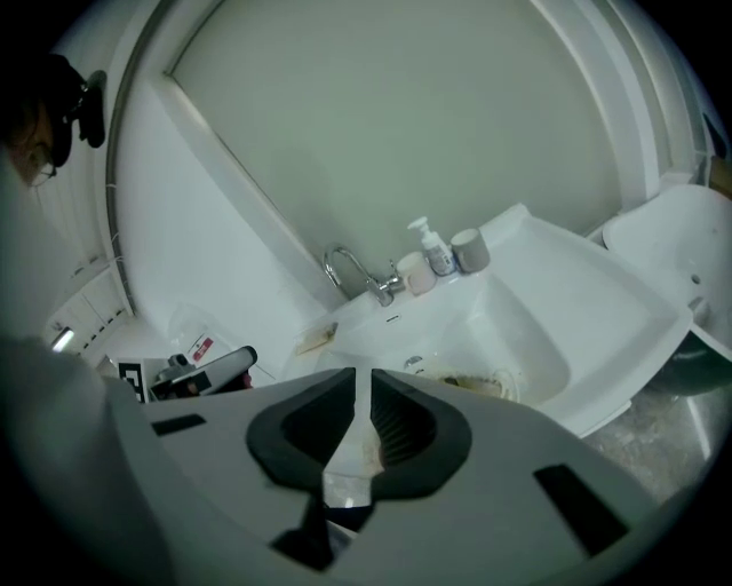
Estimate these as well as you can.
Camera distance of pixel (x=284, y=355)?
941 mm

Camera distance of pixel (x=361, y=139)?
468 mm

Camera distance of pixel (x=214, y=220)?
518 mm

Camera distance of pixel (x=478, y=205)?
521 mm

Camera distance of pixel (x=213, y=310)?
852 mm

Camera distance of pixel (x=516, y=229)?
391 mm

